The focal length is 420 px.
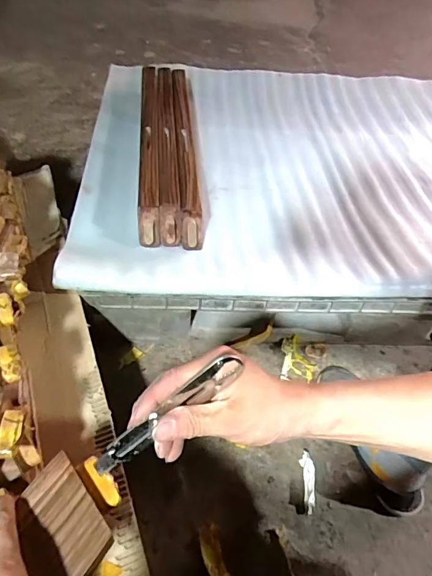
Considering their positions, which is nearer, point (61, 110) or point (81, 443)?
point (81, 443)

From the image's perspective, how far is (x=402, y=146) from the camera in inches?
52.74

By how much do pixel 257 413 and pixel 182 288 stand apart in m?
0.46

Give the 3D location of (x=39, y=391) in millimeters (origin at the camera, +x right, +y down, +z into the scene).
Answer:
(-252, 148, 606)

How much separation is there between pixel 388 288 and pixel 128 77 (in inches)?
41.45

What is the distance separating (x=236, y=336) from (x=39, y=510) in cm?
58.9

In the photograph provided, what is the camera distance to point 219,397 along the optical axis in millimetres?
331

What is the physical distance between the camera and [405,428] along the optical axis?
13.05 inches

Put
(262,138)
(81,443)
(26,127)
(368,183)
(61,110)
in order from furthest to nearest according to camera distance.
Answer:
1. (61,110)
2. (26,127)
3. (262,138)
4. (368,183)
5. (81,443)

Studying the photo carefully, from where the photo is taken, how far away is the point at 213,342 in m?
0.89

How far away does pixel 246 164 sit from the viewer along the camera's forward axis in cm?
107.5

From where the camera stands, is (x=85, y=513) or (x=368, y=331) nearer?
(x=85, y=513)

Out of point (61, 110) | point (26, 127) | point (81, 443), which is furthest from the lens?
point (61, 110)

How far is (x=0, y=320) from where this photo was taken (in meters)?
0.52

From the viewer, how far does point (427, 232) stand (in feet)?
2.90

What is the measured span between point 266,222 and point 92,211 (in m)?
0.37

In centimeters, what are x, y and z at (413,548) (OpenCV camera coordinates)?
(30.9, 40.7, 66.3)

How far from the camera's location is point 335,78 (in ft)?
4.58

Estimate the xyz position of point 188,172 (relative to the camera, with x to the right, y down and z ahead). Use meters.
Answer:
(-0.057, -0.238, 0.876)

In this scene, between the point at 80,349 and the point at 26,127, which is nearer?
the point at 80,349

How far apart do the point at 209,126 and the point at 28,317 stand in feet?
2.55

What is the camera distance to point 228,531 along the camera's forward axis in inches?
25.79

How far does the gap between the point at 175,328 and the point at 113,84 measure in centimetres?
89.5
